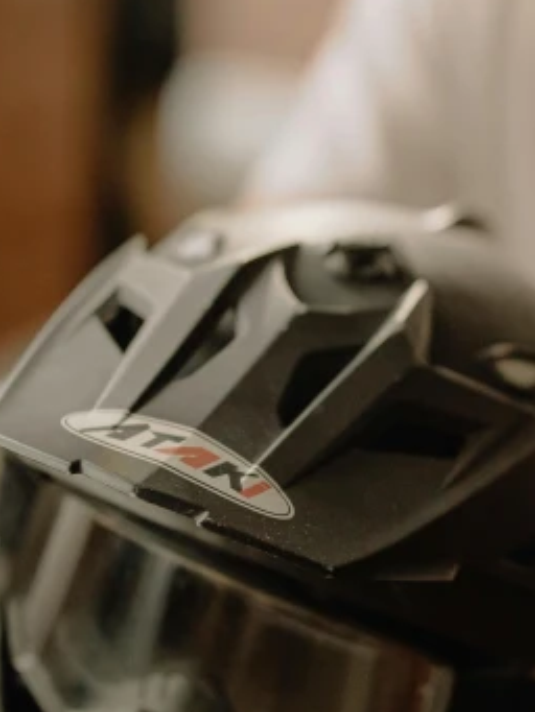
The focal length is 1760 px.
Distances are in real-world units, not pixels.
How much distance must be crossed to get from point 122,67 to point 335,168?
5.13 feet

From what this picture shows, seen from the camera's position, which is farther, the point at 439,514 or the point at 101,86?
the point at 101,86

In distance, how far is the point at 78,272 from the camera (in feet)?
8.62

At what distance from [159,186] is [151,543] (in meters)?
1.97

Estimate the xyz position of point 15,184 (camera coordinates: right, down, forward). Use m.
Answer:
(-0.35, -0.24, 2.45)

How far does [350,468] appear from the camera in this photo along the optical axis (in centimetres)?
72

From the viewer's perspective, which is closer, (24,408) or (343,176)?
(24,408)

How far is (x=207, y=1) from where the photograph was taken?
260cm

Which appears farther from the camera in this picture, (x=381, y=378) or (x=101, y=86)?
(x=101, y=86)

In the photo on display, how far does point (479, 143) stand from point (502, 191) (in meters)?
0.04

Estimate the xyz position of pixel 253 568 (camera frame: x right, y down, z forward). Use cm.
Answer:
(-1, 9, 75)

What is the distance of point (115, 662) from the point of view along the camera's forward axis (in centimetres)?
79

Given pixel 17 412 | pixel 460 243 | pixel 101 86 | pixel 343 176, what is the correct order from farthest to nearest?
pixel 101 86 > pixel 343 176 > pixel 460 243 > pixel 17 412

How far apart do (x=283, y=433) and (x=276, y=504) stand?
59 mm

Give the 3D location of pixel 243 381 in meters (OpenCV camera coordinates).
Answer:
(-0.01, 0.01, 0.73)

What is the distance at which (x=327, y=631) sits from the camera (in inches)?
29.9

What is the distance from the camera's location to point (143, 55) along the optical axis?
2.71 metres

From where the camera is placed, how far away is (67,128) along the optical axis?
253 centimetres

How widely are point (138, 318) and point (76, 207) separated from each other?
1.79 metres

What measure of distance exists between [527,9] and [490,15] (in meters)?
0.03

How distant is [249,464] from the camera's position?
673 millimetres

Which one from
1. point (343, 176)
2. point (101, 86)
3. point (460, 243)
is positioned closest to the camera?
point (460, 243)

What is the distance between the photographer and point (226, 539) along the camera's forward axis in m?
0.73
